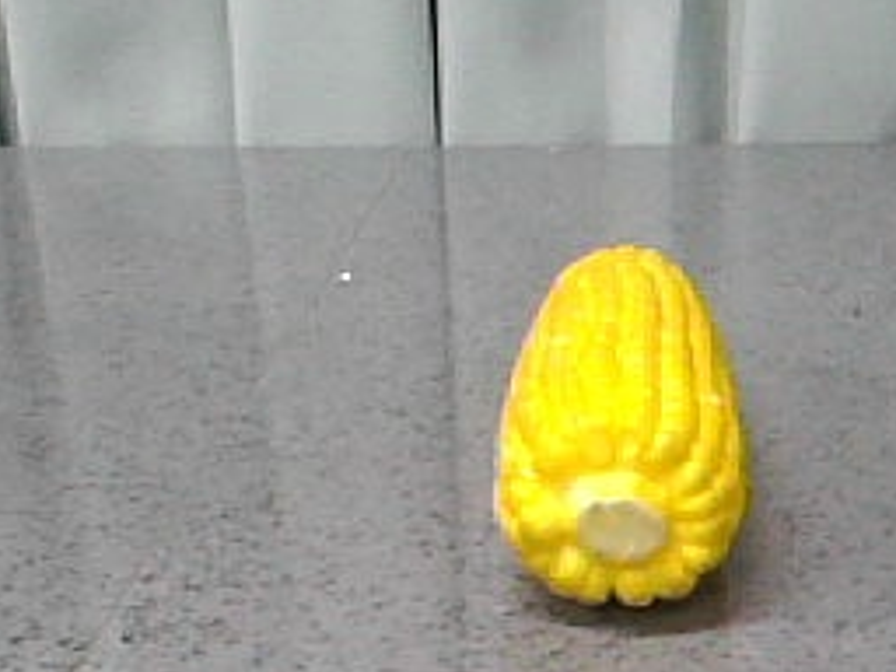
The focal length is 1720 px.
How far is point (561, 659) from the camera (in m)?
0.336
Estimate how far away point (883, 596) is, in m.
0.357
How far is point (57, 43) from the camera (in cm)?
75.8
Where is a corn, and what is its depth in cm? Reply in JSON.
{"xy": [621, 421], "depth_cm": 33.3}
